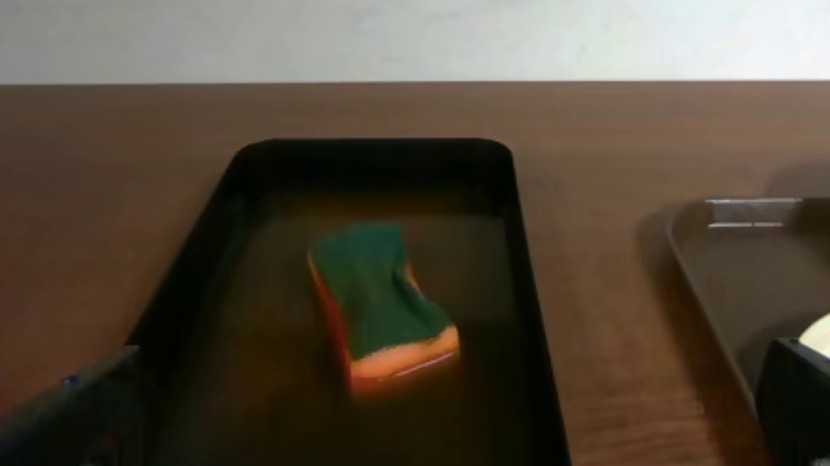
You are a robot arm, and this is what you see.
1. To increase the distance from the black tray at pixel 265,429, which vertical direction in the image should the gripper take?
up
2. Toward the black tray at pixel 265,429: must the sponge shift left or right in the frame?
left
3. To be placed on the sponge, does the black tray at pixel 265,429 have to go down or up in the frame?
up
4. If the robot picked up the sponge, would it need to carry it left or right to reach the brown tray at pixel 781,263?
right
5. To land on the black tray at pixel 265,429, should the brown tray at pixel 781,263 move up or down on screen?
down
